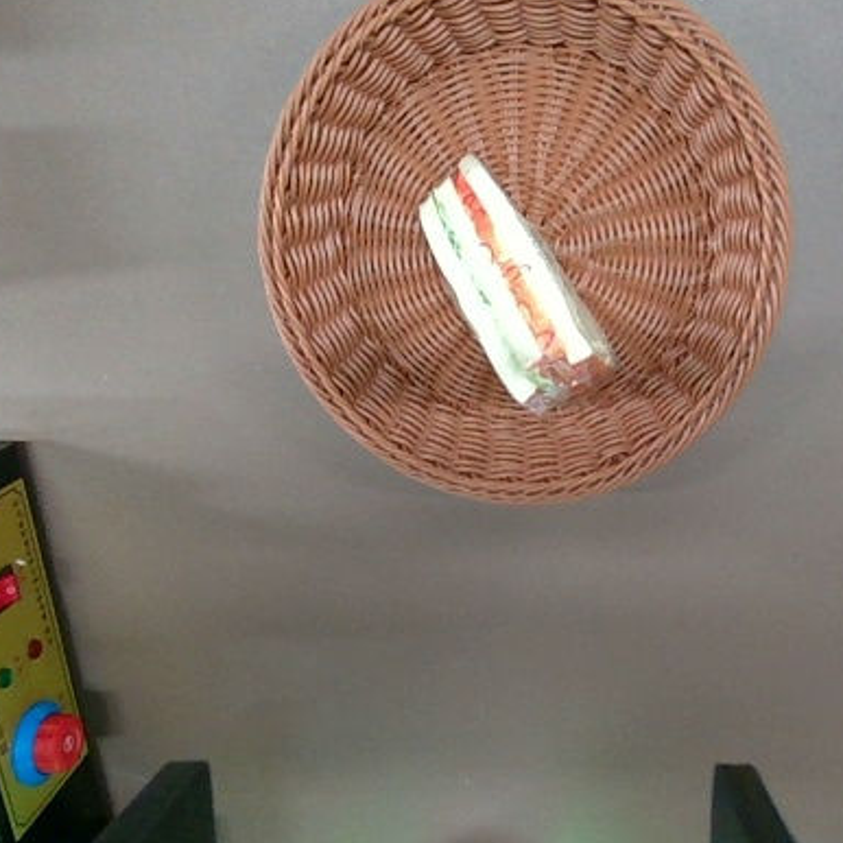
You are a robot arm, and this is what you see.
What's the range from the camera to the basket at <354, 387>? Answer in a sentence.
The z-distance from the camera to the basket at <354, 387> is 51.4 cm.

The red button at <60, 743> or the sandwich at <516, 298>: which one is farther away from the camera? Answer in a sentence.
As for the red button at <60, 743> and the sandwich at <516, 298>, the farther away is the red button.

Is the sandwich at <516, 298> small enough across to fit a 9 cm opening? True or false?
true

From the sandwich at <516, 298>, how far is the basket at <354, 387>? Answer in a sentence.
The direct distance between the sandwich at <516, 298> and the basket at <354, 387> works out to 13.4 cm.

